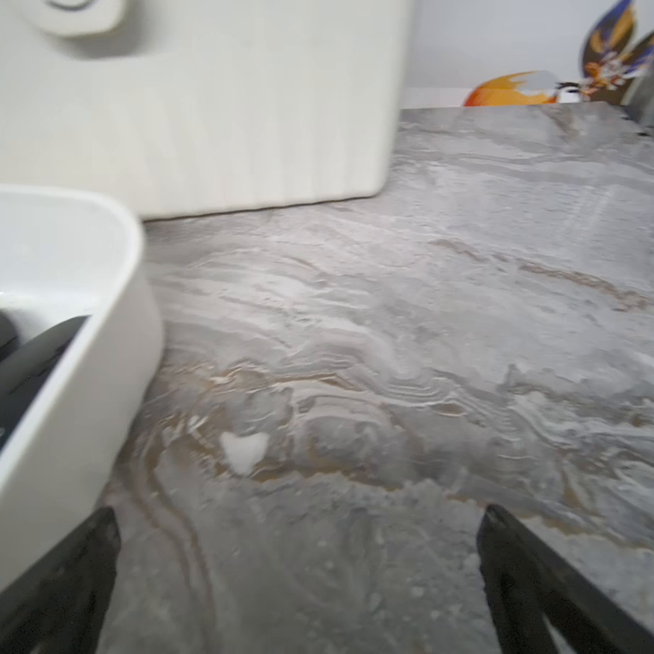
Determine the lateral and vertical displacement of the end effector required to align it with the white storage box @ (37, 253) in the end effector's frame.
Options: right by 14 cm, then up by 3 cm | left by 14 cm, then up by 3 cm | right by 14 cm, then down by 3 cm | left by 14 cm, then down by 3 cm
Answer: left by 14 cm, then up by 3 cm
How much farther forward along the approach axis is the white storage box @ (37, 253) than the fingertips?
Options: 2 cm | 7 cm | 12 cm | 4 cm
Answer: 12 cm
